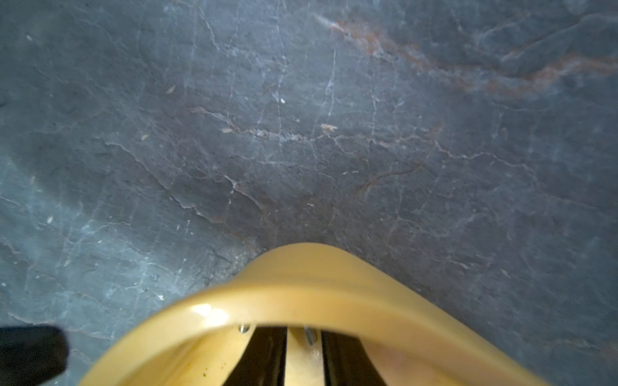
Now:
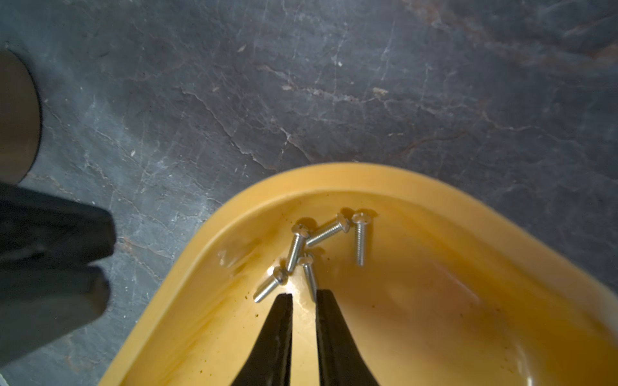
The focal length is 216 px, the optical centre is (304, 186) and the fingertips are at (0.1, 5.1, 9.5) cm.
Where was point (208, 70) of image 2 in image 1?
[133, 116]
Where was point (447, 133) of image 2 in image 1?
[403, 167]
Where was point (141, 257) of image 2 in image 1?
[72, 342]
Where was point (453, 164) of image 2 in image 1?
[412, 199]
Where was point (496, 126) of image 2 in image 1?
[449, 156]
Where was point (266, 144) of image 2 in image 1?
[210, 195]
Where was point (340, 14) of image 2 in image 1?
[277, 47]
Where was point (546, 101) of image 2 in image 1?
[493, 126]
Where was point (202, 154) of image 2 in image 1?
[136, 213]
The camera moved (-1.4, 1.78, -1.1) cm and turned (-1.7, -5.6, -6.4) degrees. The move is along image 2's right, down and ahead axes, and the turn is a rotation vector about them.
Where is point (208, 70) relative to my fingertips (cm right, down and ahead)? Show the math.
Match in image 1: (133, 116)
Lens distortion: small
Corrected for the turn = (133, 116) rotated by (1.7, 5.6, 6.4) degrees = (172, 97)
Shift in x = 172 - 208 = -36 px
Pixels from centre = 172 - 304 = -132 px
Depth = (focal length × move right - pixels from centre × move ahead) / shift = (216 × (-1.4) - (-132) × (-1.1)) / (-36) = (-302.4 - 145.2) / (-36) = -447.6 / (-36) = 12.4 cm
Right of the camera ≈ -5.5 cm
Down from the camera ≈ -6.2 cm
Offset = (right, down, depth) - fingertips = (-5.5, -6.2, 12.4) - (0.1, 5.1, 9.5) = (-5.6, -11.3, 2.9) cm
Is that point where the fingertips would close? no
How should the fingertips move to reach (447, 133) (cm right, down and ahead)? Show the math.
Match in image 1: (403, 167)
Lens distortion: small
Corrected for the turn = (403, 167) rotated by (1.7, 5.6, 6.4) degrees = (432, 172)
Shift in y = 172 - 133 = 39 px
Pixels from centre = 172 - 186 = -14 px
Depth = (focal length × move down - pixels from centre × move ahead) / shift = (216 × 1.78 - (-14) × (-1.1)) / 39 = (384.48 - 15.4) / 39 = 369.08 / 39 = 9.5 cm
Right of the camera ≈ 6.3 cm
Down from the camera ≈ -2.1 cm
Offset = (right, down, depth) - fingertips = (6.3, -2.1, 9.5) - (0.1, 5.1, 9.5) = (6.2, -7.2, 0.0) cm
Is that point where the fingertips would close? no
